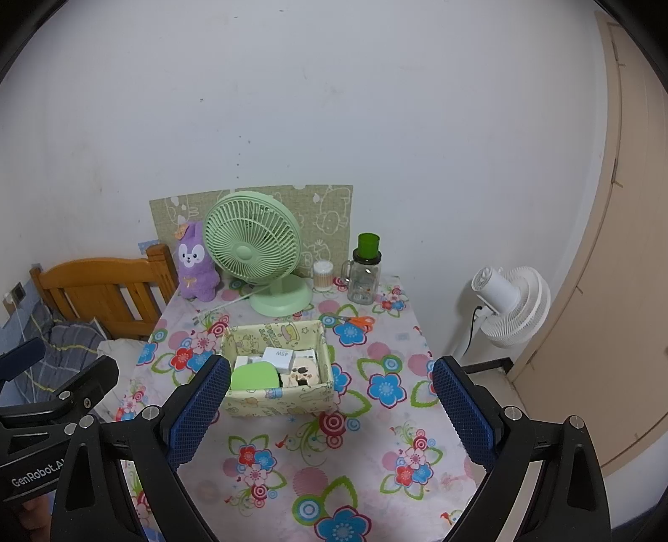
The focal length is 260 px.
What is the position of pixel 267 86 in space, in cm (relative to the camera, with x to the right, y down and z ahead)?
(-15.6, -44.4, 49.1)

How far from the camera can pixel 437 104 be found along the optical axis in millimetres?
536

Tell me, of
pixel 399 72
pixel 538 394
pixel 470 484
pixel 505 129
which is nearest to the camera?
pixel 470 484

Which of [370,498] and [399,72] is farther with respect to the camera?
[399,72]

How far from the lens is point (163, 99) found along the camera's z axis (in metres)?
0.450

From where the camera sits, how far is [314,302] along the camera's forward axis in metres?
0.693

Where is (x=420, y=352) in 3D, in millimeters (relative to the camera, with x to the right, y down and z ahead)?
(200, 185, 553)

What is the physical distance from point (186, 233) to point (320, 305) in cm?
42.6

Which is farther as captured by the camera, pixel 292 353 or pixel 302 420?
pixel 292 353

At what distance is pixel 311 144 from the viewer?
1.931ft

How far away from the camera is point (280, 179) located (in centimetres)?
63.3

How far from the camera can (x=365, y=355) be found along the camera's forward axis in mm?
546

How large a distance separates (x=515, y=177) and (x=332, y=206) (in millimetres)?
608

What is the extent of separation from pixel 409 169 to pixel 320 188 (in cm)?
24.5

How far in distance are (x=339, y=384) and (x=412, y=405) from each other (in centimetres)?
15.2

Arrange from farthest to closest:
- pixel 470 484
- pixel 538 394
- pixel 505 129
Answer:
pixel 538 394 → pixel 505 129 → pixel 470 484

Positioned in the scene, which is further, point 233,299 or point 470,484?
point 233,299

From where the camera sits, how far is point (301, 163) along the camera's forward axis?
61.3cm

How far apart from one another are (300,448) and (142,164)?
0.796 meters

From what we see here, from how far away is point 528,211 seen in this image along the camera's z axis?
719 mm

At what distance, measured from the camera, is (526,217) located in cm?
73.2

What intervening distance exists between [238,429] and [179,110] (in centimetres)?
74.3

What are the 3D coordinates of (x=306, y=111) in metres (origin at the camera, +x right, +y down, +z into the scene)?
(-0.064, -0.386, 0.539)
